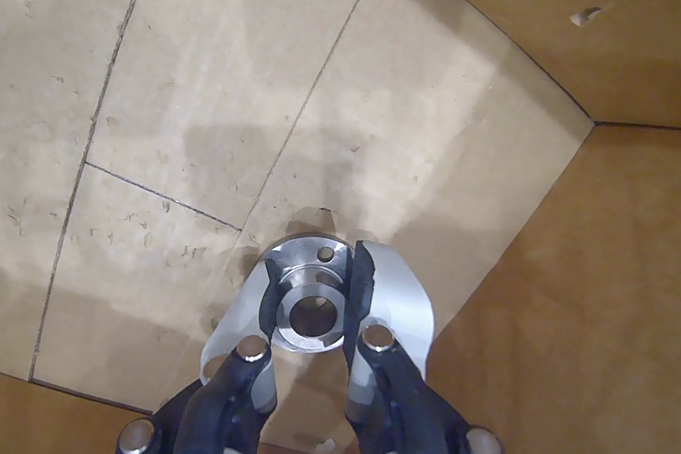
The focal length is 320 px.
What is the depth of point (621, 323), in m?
0.093
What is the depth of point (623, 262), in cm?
9.8
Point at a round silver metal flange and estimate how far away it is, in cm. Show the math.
Position in the image: (311, 264)
Edge pixels: (307, 234), (307, 353)
Apparent size = 353 - 234 = 119 px
Real size ~ 5.0 cm
Depth = focal length * real size / apparent size = 320 * 5.0 / 119 = 13.4 cm
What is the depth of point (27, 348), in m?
0.137
